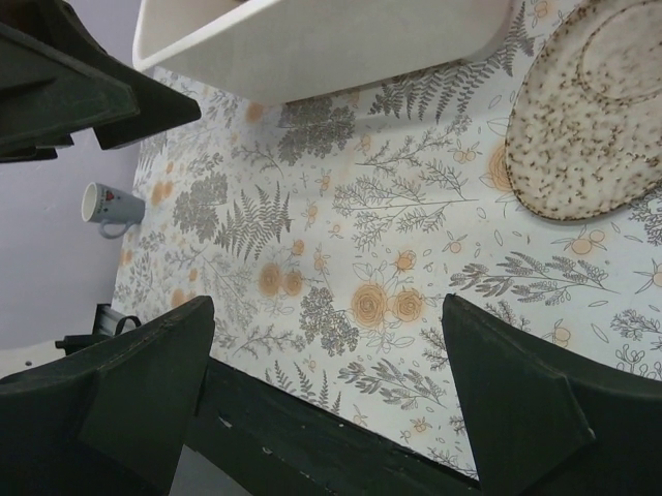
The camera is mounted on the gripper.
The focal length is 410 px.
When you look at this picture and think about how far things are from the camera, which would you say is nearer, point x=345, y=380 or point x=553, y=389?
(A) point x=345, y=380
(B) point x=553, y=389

B

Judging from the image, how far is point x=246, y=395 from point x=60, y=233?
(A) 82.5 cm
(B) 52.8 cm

B

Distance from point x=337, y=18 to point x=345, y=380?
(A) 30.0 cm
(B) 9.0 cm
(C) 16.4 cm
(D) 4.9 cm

A

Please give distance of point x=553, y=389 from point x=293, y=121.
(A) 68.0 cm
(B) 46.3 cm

B

